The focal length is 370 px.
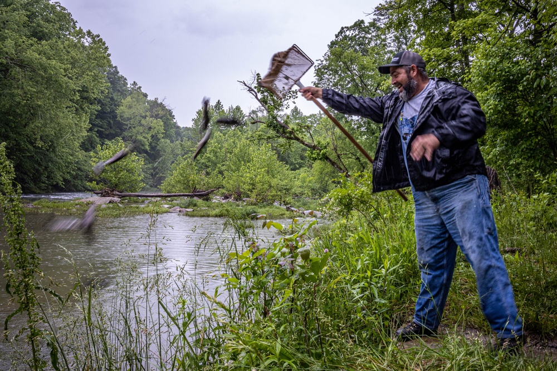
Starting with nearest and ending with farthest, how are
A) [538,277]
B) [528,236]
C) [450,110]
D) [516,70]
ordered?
[450,110] < [538,277] < [528,236] < [516,70]

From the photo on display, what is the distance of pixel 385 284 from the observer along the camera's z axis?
275 centimetres

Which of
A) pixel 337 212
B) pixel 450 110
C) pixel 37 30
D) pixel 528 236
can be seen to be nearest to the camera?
pixel 450 110

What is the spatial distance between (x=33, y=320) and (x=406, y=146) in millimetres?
2233

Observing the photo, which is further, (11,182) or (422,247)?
(422,247)

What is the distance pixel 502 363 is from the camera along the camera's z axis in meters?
1.52

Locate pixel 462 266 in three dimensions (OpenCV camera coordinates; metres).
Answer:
(1.58, 0.69, 3.16)

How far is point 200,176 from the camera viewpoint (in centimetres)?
3008

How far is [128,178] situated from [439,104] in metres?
24.6

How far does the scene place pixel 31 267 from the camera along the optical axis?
1695mm

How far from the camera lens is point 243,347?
1.60 metres

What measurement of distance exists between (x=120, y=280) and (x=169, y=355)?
2749 mm

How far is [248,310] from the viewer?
7.93 ft

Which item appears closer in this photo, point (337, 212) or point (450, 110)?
point (450, 110)

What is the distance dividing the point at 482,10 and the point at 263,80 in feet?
28.5

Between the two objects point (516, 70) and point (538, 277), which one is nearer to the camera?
point (538, 277)

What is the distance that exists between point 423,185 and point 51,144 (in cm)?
3007

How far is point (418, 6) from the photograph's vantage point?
11.5 metres

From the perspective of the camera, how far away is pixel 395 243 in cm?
334

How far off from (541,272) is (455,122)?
157 cm

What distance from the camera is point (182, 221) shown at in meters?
16.5

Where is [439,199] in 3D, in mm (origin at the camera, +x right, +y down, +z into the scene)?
(932, 84, 2125)

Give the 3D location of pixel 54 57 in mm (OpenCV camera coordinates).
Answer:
(-14399, -8284, 23672)
